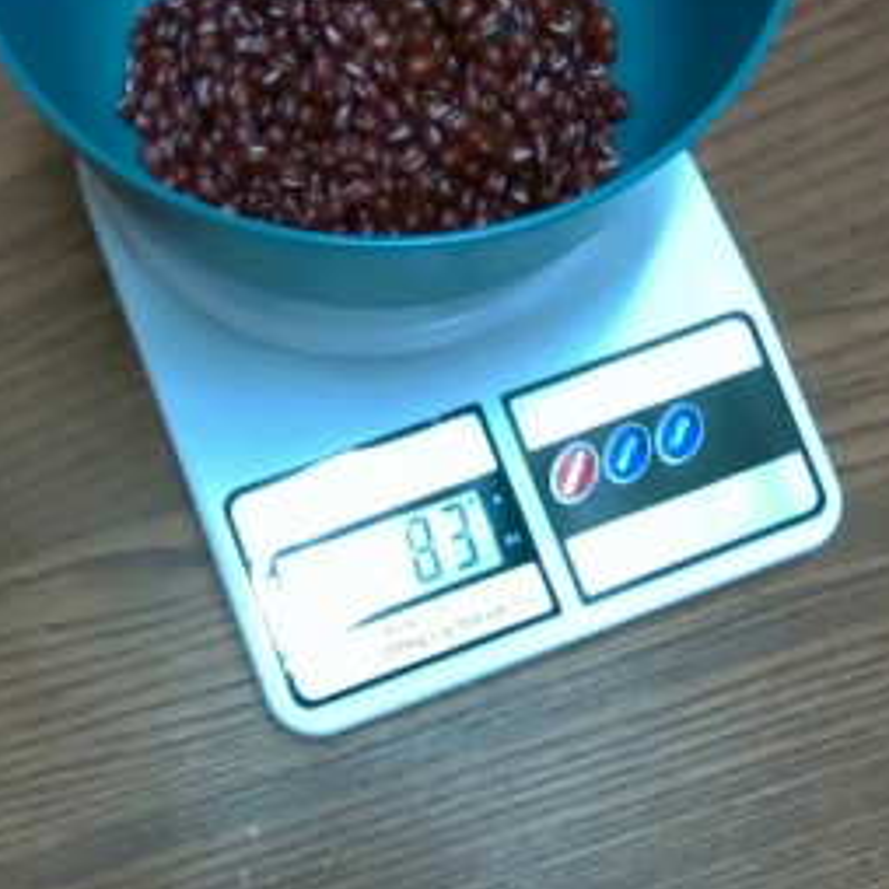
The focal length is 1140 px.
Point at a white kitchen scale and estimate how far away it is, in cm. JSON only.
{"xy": [509, 463], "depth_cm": 28.0}
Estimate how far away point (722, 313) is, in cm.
28.8
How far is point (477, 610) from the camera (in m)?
0.28
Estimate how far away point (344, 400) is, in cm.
28.1
